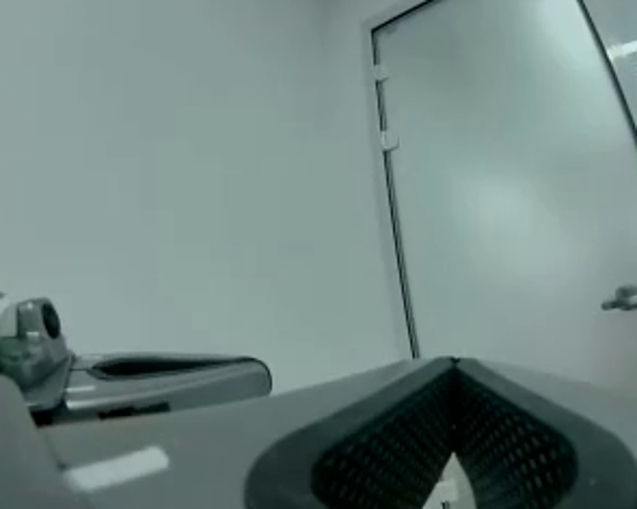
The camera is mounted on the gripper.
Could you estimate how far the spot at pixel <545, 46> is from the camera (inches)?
28.5 in
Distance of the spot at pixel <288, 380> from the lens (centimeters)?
106.4 cm
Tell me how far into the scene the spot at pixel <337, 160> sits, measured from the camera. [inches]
51.7 in
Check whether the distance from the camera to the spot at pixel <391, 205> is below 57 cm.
No
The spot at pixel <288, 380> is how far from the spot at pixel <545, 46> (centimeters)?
136.0 cm
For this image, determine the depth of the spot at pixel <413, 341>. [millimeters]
1081 mm
